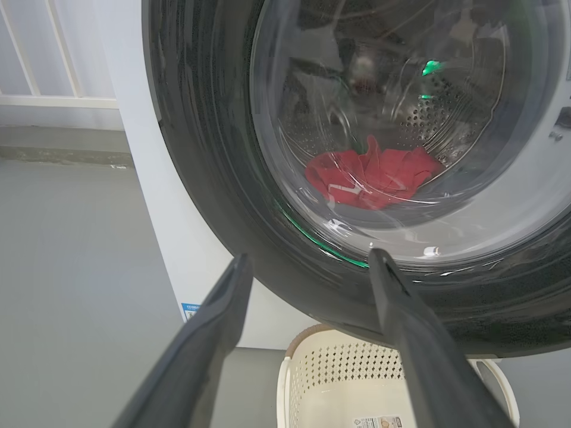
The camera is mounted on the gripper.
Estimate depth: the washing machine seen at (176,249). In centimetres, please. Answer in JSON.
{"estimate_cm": 40.0}
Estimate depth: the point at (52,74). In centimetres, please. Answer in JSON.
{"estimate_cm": 95.2}
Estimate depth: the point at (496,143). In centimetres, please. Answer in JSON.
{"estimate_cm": 29.8}
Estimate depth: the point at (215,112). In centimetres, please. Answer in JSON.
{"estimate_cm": 28.0}
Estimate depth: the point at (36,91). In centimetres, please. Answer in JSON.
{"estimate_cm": 99.0}
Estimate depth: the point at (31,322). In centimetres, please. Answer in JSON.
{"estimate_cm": 56.8}
